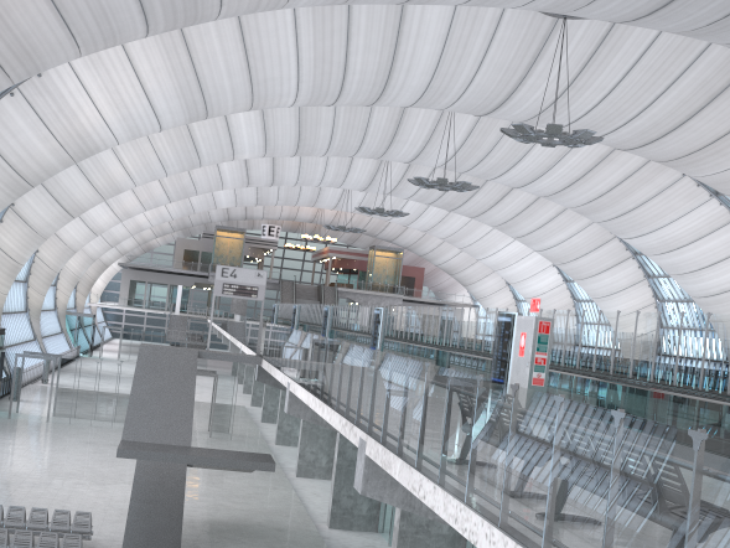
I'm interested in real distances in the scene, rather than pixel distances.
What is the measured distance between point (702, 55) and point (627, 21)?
10337 millimetres

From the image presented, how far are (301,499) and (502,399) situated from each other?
103 feet

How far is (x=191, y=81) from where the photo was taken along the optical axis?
4554 centimetres

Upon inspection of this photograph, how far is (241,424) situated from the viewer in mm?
59959

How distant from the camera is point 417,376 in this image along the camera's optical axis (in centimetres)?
1129

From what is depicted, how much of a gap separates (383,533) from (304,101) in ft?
77.2

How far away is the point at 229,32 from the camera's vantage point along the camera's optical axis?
4348cm

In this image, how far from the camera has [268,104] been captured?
50319 mm

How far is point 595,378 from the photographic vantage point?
19.0m

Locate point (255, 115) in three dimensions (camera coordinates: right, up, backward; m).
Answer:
(-6.21, 8.98, -62.84)

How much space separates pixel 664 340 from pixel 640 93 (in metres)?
30.1

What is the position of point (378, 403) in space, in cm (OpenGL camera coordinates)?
(16, -156, -1320)

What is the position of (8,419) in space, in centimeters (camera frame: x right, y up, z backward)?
(-1650, -674, -5048)

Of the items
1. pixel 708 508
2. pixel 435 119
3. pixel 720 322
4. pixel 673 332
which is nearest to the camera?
pixel 708 508

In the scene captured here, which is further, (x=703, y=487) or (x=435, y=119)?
(x=435, y=119)

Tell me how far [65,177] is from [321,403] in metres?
47.6

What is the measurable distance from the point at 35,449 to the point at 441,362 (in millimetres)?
19712

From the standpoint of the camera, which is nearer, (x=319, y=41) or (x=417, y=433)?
(x=417, y=433)

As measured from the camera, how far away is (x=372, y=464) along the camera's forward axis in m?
13.8

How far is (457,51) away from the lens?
46.0 metres

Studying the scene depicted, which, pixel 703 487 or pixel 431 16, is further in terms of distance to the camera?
pixel 431 16

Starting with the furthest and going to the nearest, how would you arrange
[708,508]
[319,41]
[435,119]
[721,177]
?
[435,119] > [721,177] > [319,41] > [708,508]

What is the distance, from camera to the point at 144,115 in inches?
1848
